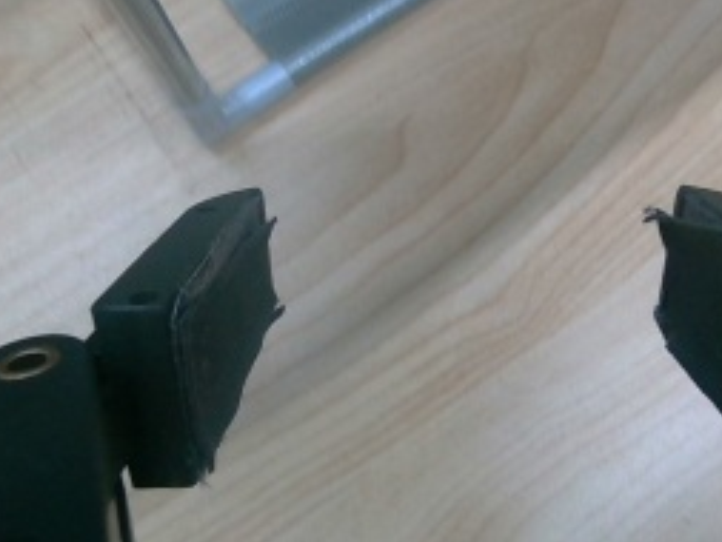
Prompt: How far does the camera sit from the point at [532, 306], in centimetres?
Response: Estimated at 19.1 cm.

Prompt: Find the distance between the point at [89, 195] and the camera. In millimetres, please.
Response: Depth: 207 mm.

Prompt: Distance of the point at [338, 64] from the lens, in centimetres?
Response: Depth: 21.2 cm.

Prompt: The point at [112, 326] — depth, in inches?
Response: Somewhere near 3.0 in.

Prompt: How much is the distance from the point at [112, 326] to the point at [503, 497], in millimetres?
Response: They're about 140 mm apart.

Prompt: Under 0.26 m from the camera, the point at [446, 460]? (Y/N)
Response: Y

